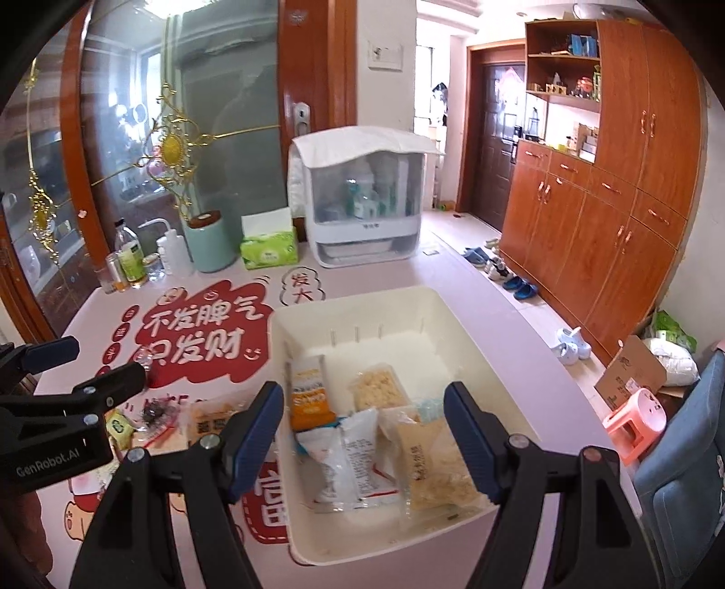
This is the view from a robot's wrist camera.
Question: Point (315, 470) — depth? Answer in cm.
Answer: 26.8

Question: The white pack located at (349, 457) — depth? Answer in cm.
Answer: 23.7

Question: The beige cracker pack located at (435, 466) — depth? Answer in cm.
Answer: 24.3

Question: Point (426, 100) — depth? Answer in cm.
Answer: 235.7

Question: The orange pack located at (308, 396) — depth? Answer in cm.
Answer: 32.2

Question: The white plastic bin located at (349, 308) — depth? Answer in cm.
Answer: 39.2

